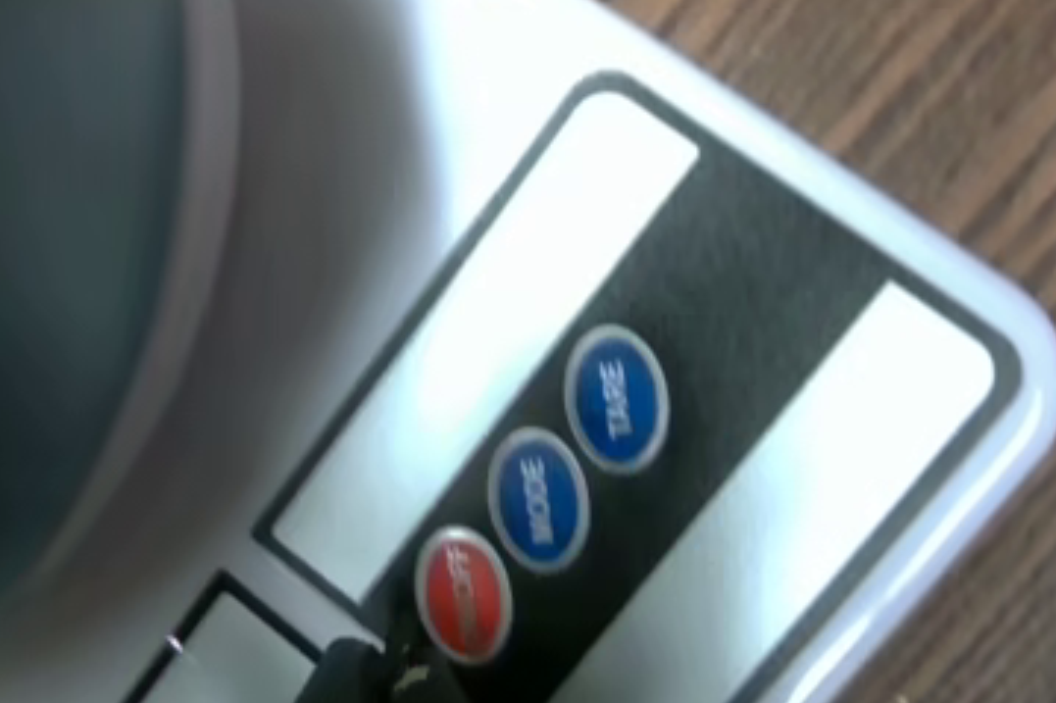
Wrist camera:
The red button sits 11cm from the camera.
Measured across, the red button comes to 1cm.
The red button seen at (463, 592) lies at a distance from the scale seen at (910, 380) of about 5cm.
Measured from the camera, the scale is 10cm away.
